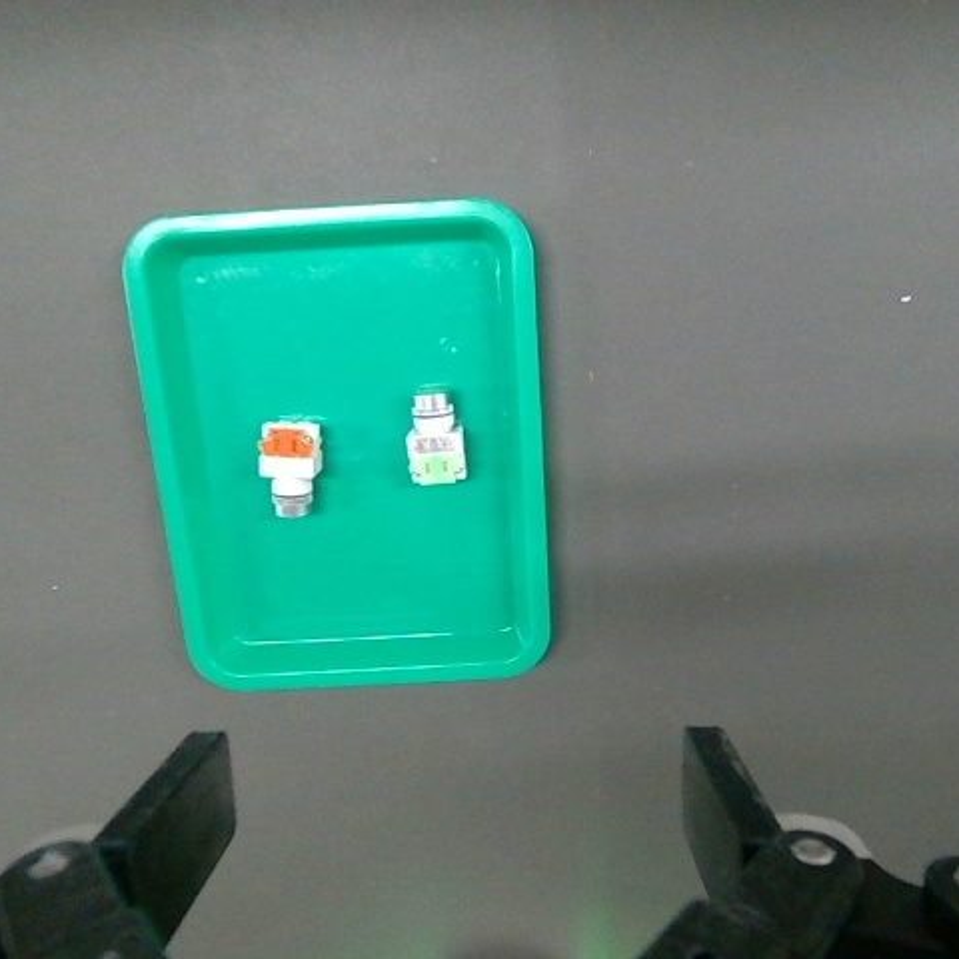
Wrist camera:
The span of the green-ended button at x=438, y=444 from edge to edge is 3.6 cm.
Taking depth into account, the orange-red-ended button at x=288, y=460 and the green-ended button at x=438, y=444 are 10.2 cm apart.
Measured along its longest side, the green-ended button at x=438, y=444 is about 6.2 cm.
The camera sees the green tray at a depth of 57.5 cm.
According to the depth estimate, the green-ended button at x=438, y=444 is 52.1 cm from the camera.
